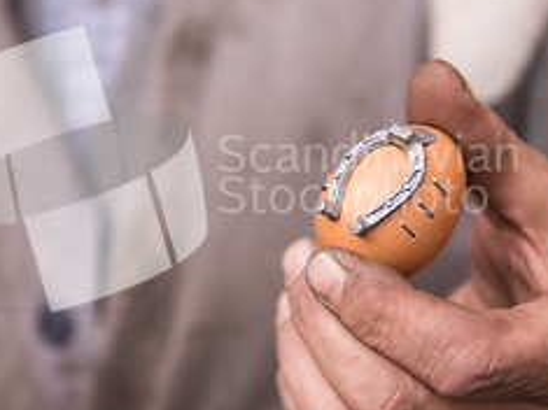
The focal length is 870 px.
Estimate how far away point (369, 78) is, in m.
0.38
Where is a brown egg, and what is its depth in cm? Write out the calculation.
Location: (395, 199)
Edge pixels: (322, 245), (458, 147)
Size in the image = √((458 - 322)² + (245 - 147)²) = 168 px
Physical size ≈ 5.0 cm
Depth = focal length · physical size / size in the image = 870 · 5.0 / 168 = 25.9 cm
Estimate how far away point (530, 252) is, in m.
0.26
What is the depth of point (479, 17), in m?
0.35
